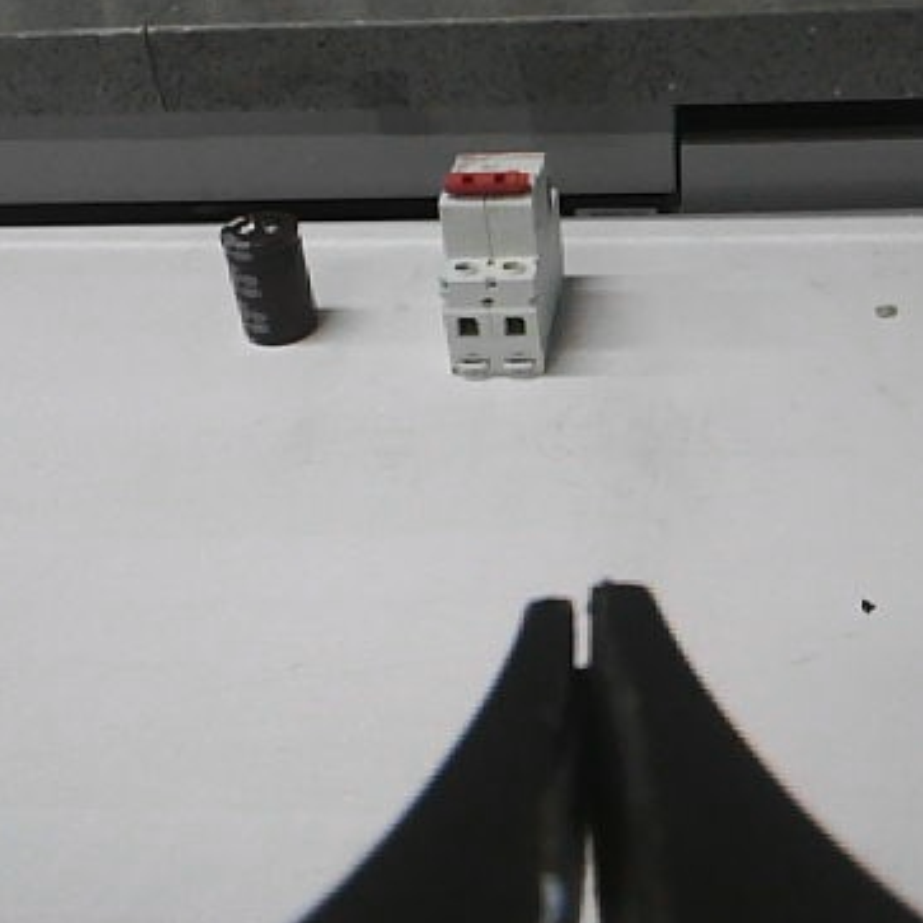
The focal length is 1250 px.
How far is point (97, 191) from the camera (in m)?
0.617
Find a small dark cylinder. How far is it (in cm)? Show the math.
Pixel: (263, 247)
Edges: (255, 215), (284, 344)
Size in pixels = sqrt((284 - 255)**2 + (344 - 215)**2) = 132 px
Physical size ~ 5.2 cm
Distance from the camera = focal length * physical size / size in pixels = 1250 * 5.2 / 132 = 49.2 cm
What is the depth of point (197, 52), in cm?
54.4
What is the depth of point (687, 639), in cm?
34.8
